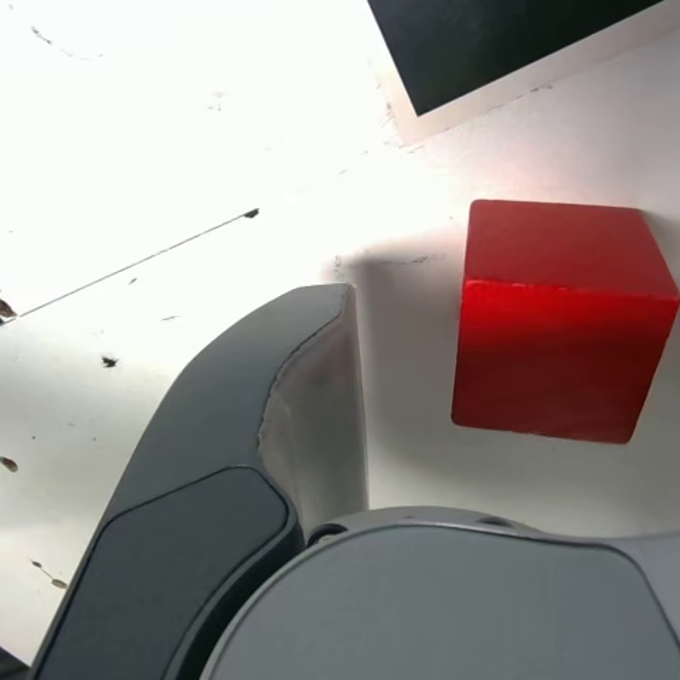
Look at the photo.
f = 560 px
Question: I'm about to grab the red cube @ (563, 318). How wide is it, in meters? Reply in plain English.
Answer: Edge to edge, the red cube @ (563, 318) spans 0.038 m.

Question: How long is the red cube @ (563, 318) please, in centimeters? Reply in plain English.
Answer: The real-world length of the red cube @ (563, 318) comes to approximately 5.4 cm.

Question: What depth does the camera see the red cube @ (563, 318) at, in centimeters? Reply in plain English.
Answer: Measured from the camera, the red cube @ (563, 318) is 10.3 cm away.

